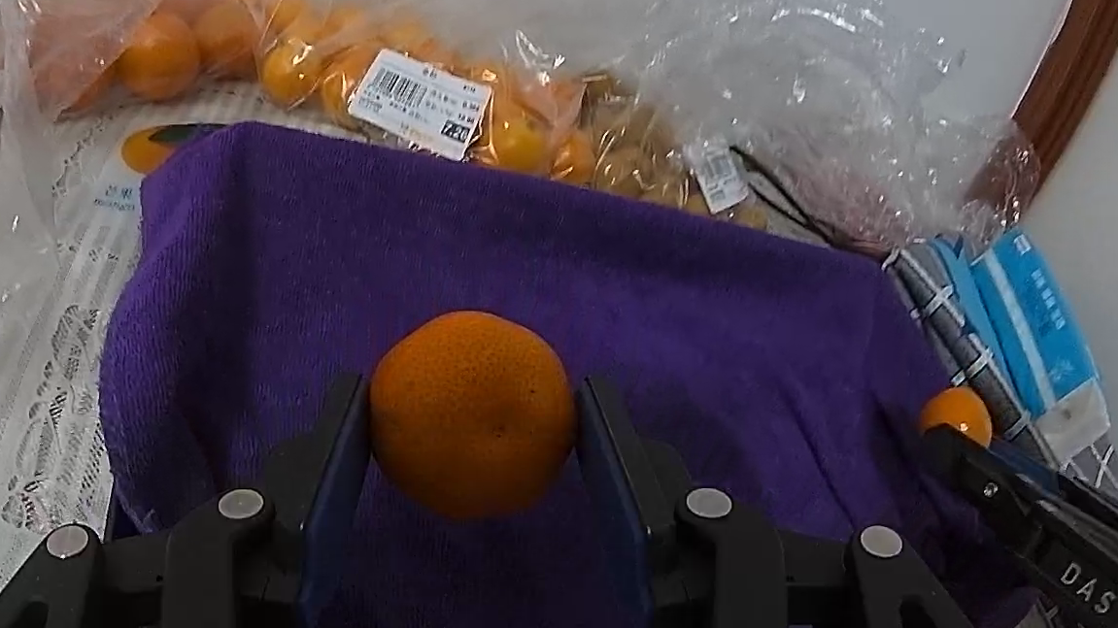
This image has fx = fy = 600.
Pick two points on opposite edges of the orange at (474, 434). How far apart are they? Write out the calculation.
Physical span ≈ 4.1 cm
Opposite edges: (460, 310), (484, 519)
Apparent span = √((484 − 460)² + (519 − 310)²) = 210 px
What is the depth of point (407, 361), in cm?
11.0
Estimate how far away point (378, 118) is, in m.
0.257
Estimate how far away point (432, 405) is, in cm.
10.4
